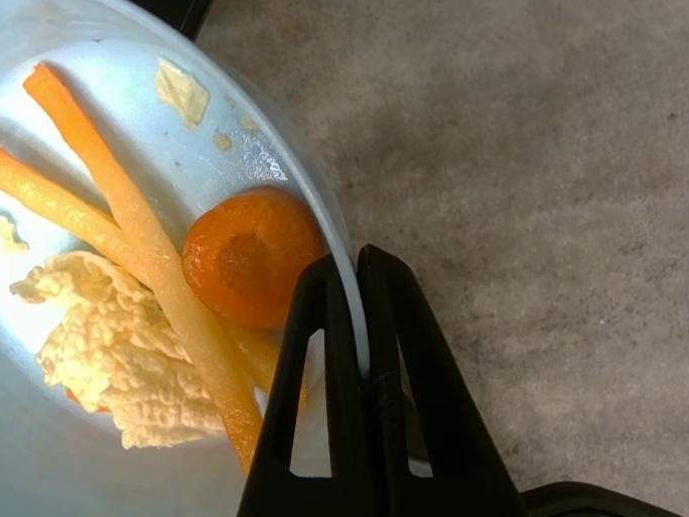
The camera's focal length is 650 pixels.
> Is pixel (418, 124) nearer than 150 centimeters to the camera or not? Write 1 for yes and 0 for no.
1
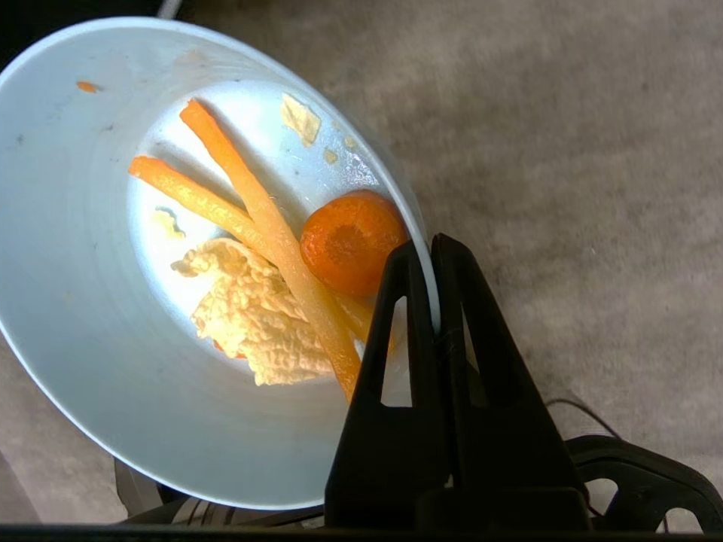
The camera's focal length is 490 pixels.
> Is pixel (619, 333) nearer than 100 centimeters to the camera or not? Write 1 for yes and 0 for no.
1
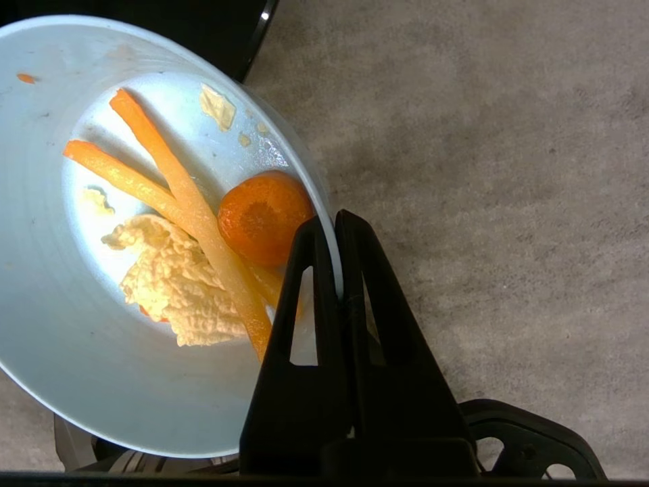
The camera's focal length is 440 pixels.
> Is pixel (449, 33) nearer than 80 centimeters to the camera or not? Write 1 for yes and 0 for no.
1
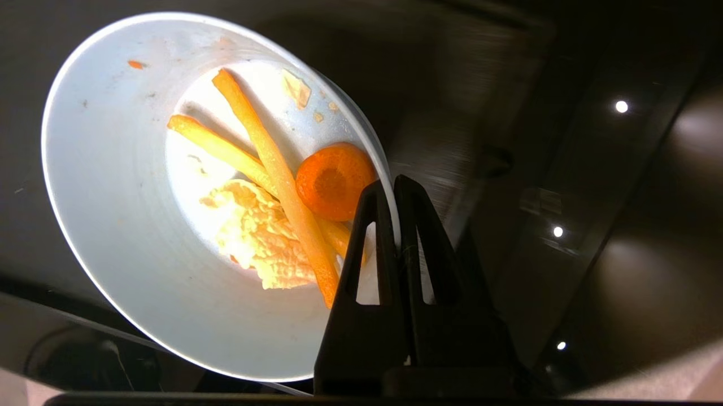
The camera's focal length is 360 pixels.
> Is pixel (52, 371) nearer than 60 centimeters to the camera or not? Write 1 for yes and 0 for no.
1
